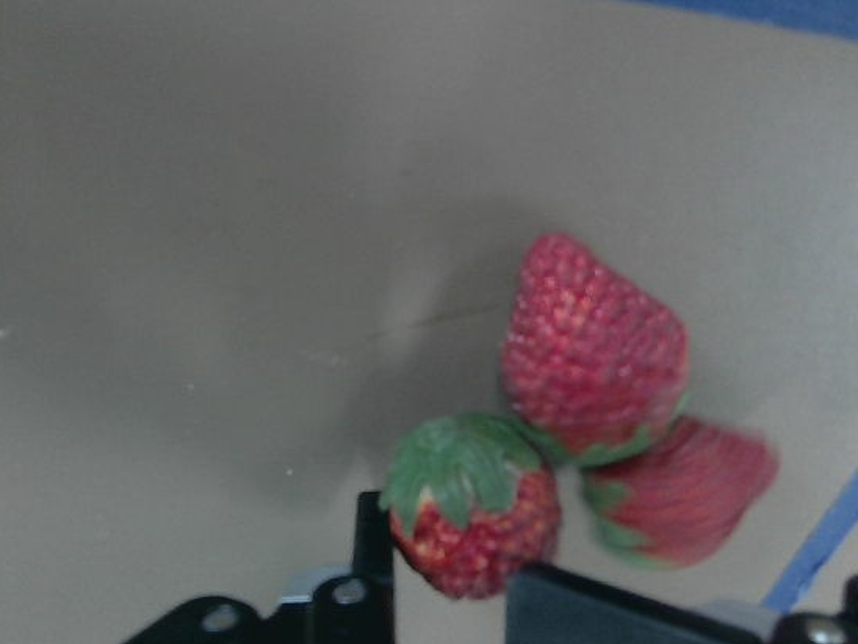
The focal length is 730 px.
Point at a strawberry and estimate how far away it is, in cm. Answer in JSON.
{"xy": [470, 492], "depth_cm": 12.4}
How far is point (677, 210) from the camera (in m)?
0.13
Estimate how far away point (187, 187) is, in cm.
11.8
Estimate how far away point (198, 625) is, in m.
0.11
